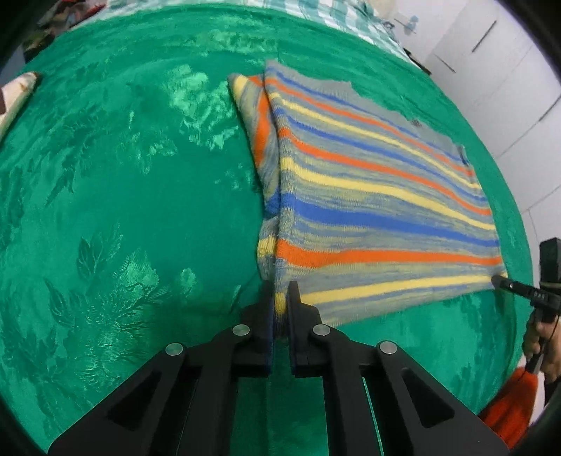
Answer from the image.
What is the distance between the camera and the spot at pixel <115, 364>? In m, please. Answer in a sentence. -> The distance between the lens and the spot at pixel <115, 364> is 0.08 meters.
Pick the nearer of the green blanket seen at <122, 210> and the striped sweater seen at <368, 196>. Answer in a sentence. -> Comparing how far the green blanket seen at <122, 210> and the striped sweater seen at <368, 196> are from the camera, the nearer is the green blanket.
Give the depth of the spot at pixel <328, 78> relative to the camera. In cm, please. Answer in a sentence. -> Looking through the camera, the spot at pixel <328, 78> is about 24 centimeters away.
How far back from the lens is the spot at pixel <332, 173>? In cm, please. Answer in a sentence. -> The distance between the lens and the spot at pixel <332, 173> is 15 centimeters.
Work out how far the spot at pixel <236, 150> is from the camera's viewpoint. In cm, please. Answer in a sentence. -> The range from the camera to the spot at pixel <236, 150> is 15 centimeters.
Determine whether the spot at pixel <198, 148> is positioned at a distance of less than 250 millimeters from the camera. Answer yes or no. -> Yes.
